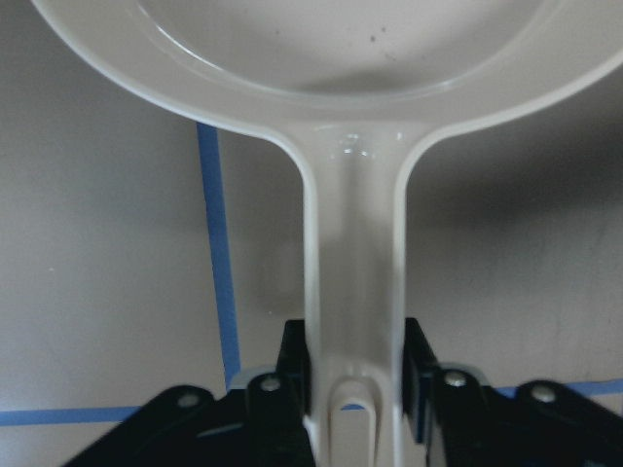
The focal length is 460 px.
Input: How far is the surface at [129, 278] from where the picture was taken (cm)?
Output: 24.2 cm
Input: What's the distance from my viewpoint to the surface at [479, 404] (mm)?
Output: 98 mm
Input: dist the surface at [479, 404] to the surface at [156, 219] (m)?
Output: 0.186 m
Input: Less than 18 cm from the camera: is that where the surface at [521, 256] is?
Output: Nope
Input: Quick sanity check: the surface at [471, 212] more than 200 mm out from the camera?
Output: Yep
